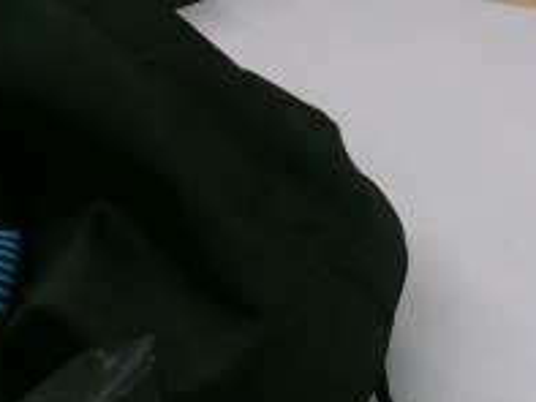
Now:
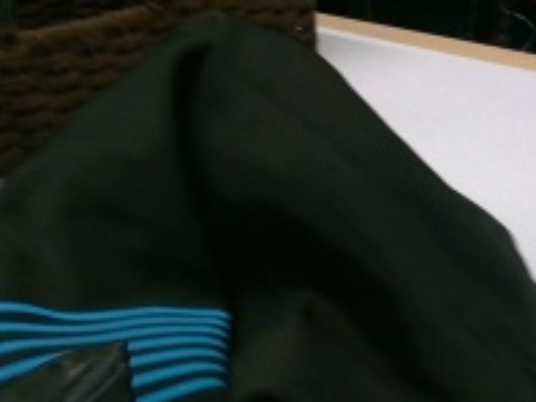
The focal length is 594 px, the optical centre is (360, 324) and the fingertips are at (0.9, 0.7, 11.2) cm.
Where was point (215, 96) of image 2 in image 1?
out of view
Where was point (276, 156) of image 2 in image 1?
[39, 43]
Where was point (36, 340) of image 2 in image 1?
out of view
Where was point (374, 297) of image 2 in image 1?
[160, 198]
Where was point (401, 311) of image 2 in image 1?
[188, 211]
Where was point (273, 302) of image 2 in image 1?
[66, 217]
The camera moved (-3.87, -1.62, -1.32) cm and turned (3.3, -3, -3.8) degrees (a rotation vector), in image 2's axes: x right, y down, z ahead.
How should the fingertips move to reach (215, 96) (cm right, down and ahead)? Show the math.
Same point in image 1: out of view, so can't triangulate
Estimated depth ≈ 16.0 cm
Right of the camera = (x - centre x) × depth / focal length = (215 - 360) × 16.0 / 594 = -3.9 cm
Down from the camera = (y - centre y) × depth / focal length = (96 - 324) × 16.0 / 594 = -6.1 cm
Offset = (right, down, depth) - fingertips = (-3.9, -6.1, 16.0) - (0.9, 0.7, 11.2) = (-4.8, -6.8, 4.8) cm
Between the fingers? no
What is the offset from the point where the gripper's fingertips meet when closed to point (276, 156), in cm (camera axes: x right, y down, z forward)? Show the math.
Same point in image 1: (39, 43)
Lens distortion: small
Without the rotation = (39, 43) rotated by (-3.3, 3, 3.8) degrees = (103, 72)
Parallax in x = 103 - 276 = -173 px
Pixels from centre = 103 - 360 = -257 px
Depth = (focal length × move right - pixels from centre × move ahead) / parallax = (594 × (-3.87) - (-257) × (-1.32)) / (-173) = (-2298.78 - 339.24) / (-173) = -2638.02 / (-173) = 15.2 cm
Right of the camera = (x - centre x) × depth / focal length = (276 - 360) × 15.2 / 594 = -2.1 cm
Down from the camera = (y - centre y) × depth / focal length = (156 - 324) × 15.2 / 594 = -4.3 cm
Offset = (right, down, depth) - fingertips = (-2.1, -4.3, 15.2) - (0.9, 0.7, 11.2) = (-3.0, -5.0, 4.0) cm
Between the fingers? no
